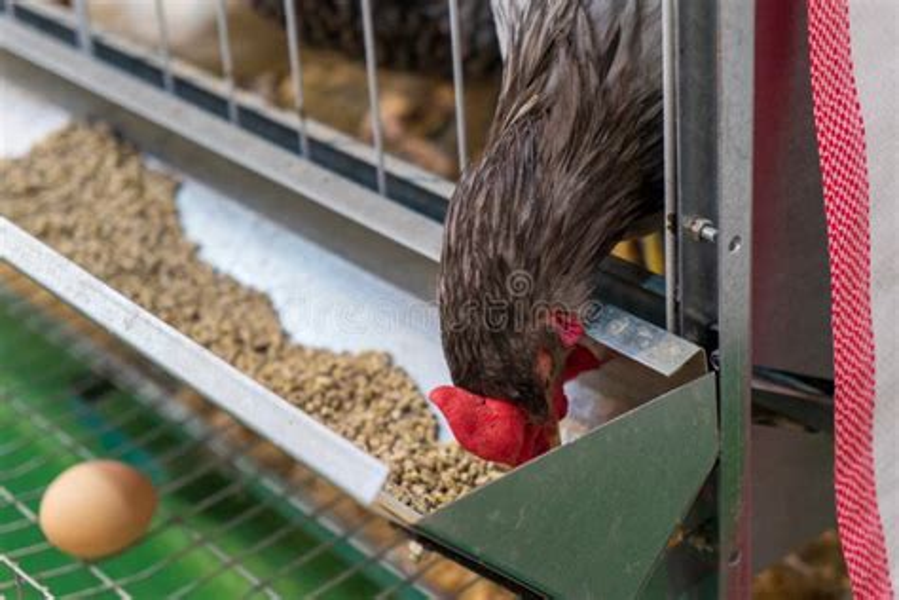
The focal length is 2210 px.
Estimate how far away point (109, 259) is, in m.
1.073
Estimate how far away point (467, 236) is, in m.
0.849
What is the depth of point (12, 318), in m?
1.211
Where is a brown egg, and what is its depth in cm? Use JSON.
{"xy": [97, 507], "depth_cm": 96.3}
